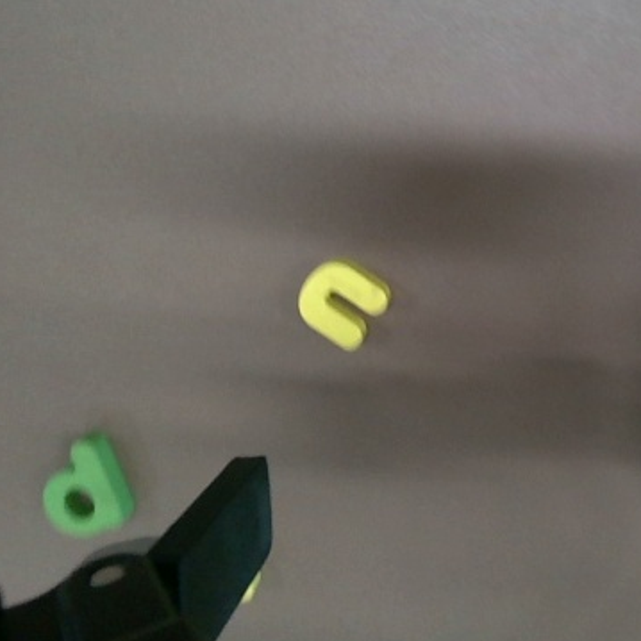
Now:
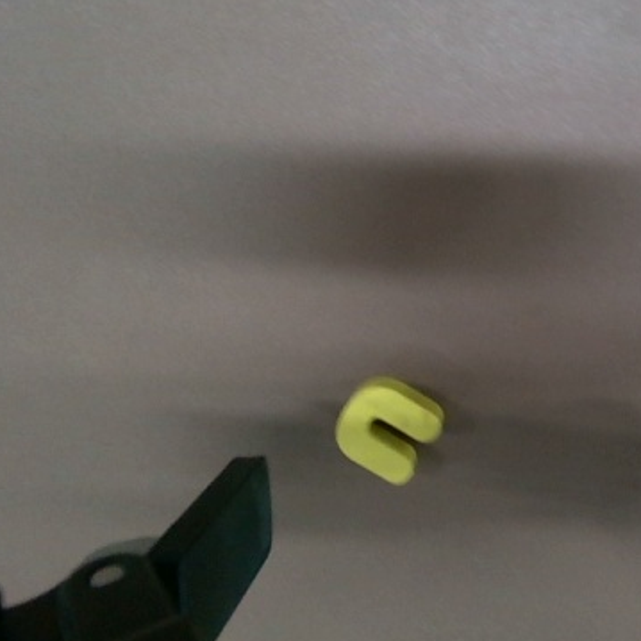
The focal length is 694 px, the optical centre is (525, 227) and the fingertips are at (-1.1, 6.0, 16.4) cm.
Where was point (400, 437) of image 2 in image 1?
[352, 308]
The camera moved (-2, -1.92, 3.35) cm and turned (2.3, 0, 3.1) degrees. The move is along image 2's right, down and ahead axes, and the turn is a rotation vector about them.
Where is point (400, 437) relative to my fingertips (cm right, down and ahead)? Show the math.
Same point in image 1: (352, 308)
Lens distortion: small
Without the rotation = (352, 308) rotated by (-2.3, 0, -3.1) degrees = (356, 346)
Shift in y = 346 - 437 = -91 px
Pixels from centre = 346 - 227 = 119 px
Depth = (focal length * move down - pixels from centre * move ahead) / shift = (694 * (-1.92) - 119 * 3.35) / (-91) = (-1332.48 - 398.65) / (-91) = -1731.13 / (-91) = 19.0 cm
Right of the camera = (x - centre x) * depth / focal length = (400 - 525) * 19.0 / 694 = -3.4 cm
Down from the camera = (y - centre y) * depth / focal length = (437 - 227) * 19.0 / 694 = 5.7 cm
Offset = (right, down, depth) - fingertips = (-3.4, 5.7, 19.0) - (-1.1, 6.0, 16.4) = (-2.3, -0.3, 2.6) cm
Is that point where the fingertips would close? no
